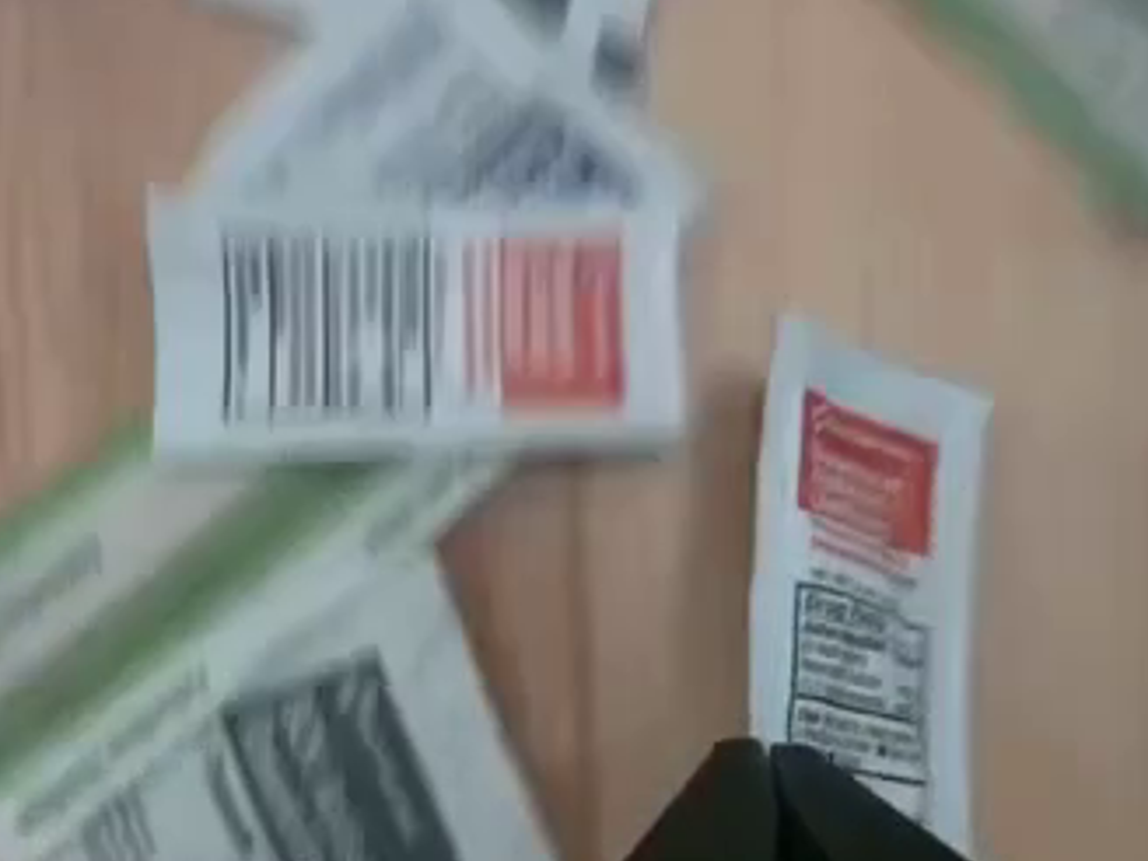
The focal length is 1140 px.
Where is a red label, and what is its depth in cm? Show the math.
Pixel: (869, 474)
Opposite edges: (804, 451), (933, 505)
Span in pixels = sqrt((933 - 804)^2 + (505 - 451)^2) = 140 px
Actual span ≈ 1.8 cm
Depth = focal length * actual span / span in pixels = 1140 * 1.8 / 140 = 14.7 cm
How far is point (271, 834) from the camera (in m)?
0.135
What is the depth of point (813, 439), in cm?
14.5
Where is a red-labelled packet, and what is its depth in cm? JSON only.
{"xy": [841, 719], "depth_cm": 14.5}
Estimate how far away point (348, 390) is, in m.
0.138
